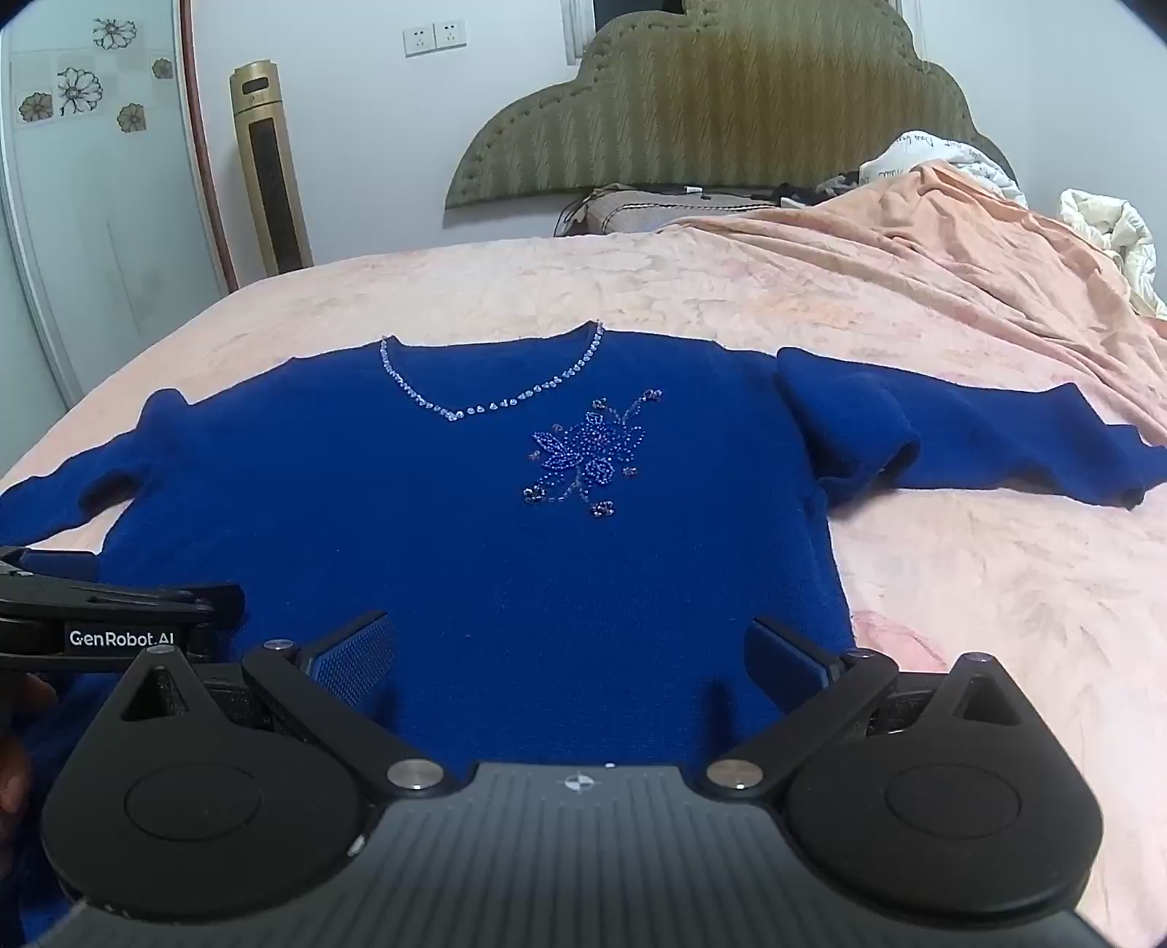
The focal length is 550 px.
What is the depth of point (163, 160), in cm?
95.0
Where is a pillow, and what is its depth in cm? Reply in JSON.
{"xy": [628, 208], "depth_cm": 107.7}
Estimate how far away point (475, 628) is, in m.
0.20
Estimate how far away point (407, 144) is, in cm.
124.6
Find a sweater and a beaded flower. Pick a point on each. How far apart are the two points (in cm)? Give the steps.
Sweater: at (475, 526), depth ≈ 24.2 cm
Beaded flower: at (584, 456), depth ≈ 28.0 cm
Difference across the image ≈ 6.0 cm
Depth difference = 28.0 - 24.2 = 3.8 cm
Distance = √(difference across the image² + depth difference²) = √(6.0² + 3.8²) = 7.1 cm
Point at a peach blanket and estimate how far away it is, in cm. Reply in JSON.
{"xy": [949, 256], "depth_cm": 53.2}
